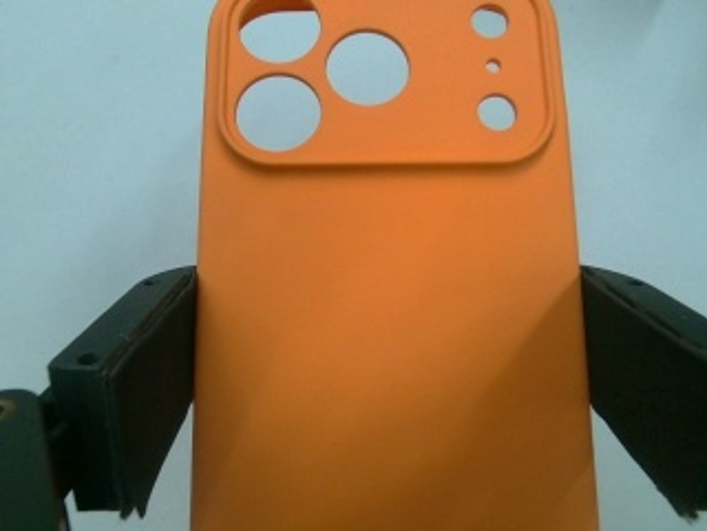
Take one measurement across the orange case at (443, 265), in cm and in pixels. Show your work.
Actual size: about 6.7 cm
Edge pixels: (199, 265), (577, 265)
Size in pixels = 577 - 199 = 378 px
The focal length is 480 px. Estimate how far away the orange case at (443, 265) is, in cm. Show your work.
Distance = focal length * actual size / size in pixels = 480 * 6.7 / 378 = 8.5 cm
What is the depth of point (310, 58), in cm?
9.0
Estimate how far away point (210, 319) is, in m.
0.084
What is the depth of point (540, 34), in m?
0.090
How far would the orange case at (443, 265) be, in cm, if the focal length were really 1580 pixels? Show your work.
Distance = focal length * actual size / size in pixels = 1580 * 6.7 / 378 = 28.0 cm
